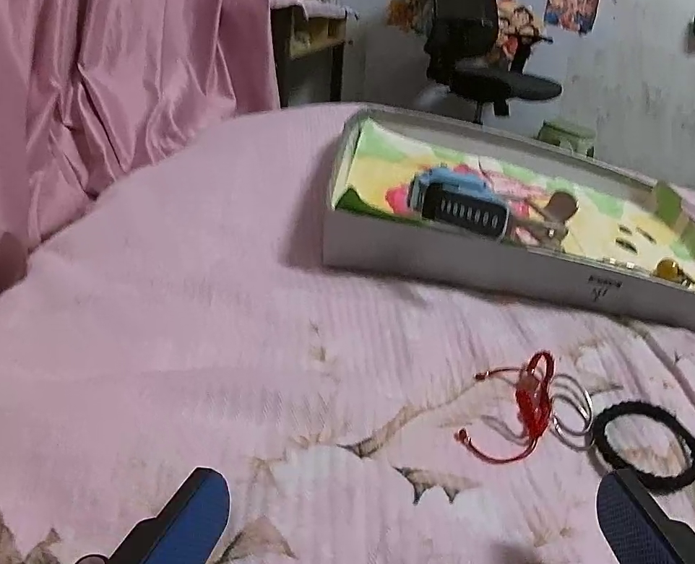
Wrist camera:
Tell me the distance between the camera and the surface at x=47, y=341. -> 0.164 m
The surface at x=128, y=305 closer than the surface at x=363, y=433? -> no
Depth estimate for the surface at x=653, y=536, please. -> 0.060 m
